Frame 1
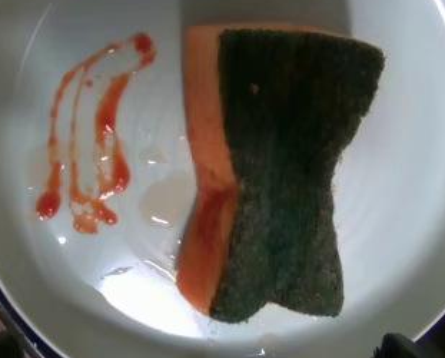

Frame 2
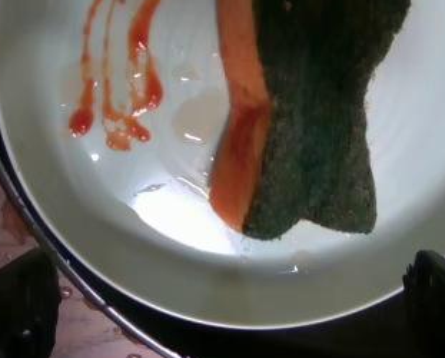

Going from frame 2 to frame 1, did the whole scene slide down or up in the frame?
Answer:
down
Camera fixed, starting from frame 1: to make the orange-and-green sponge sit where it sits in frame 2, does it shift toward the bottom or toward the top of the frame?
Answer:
toward the top
